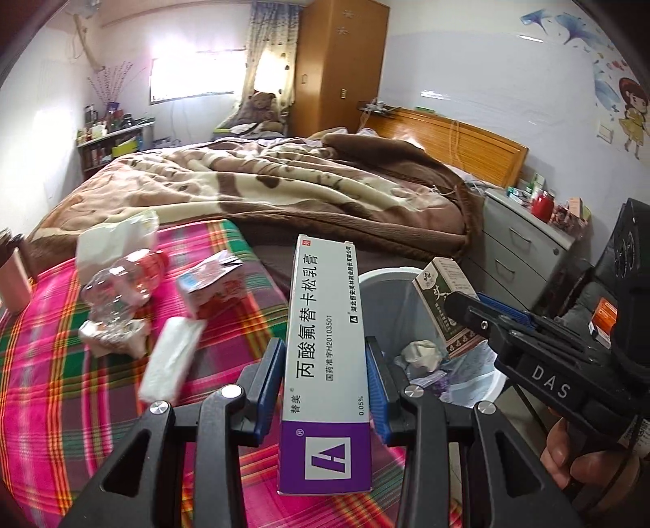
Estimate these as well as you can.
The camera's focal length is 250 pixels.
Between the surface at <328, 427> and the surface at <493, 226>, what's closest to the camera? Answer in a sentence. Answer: That would be the surface at <328, 427>.
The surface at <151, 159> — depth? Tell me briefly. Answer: Somewhere near 97.6 centimetres.
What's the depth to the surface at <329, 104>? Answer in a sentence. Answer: The depth is 165.5 centimetres.
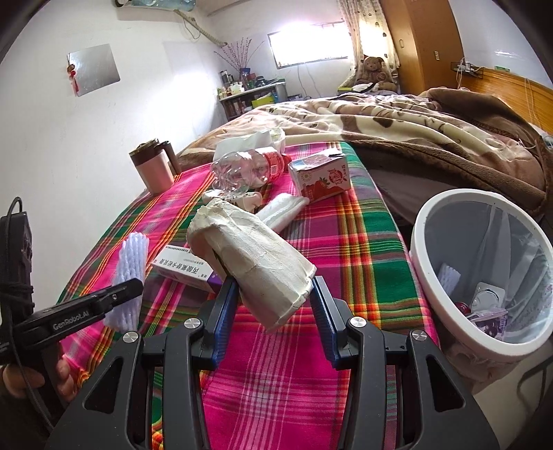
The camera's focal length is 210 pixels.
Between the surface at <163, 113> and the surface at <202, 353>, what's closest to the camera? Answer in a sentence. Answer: That would be the surface at <202, 353>.
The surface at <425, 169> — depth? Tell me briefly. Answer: Somewhere near 39.3 centimetres.
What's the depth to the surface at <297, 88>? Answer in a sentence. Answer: The depth is 220.1 centimetres.
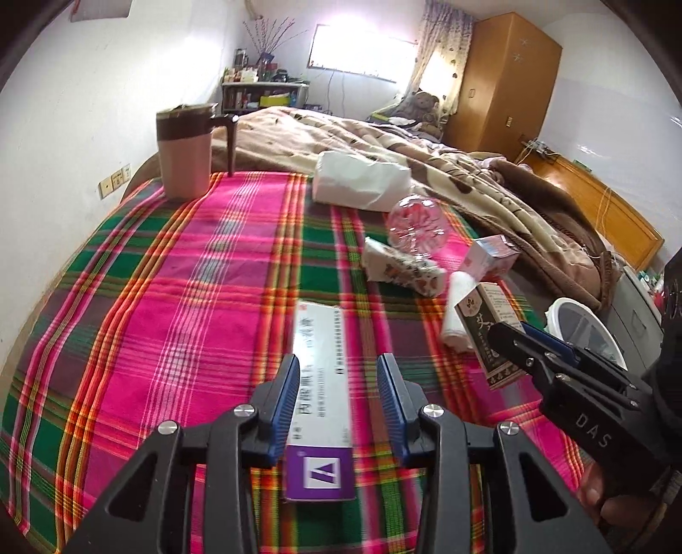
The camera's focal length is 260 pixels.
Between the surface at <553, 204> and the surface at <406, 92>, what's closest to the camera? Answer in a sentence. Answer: That would be the surface at <553, 204>.
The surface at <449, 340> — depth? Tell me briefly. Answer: Somewhere near 20.4 centimetres.
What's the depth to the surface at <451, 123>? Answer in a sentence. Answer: The depth is 200.3 centimetres.
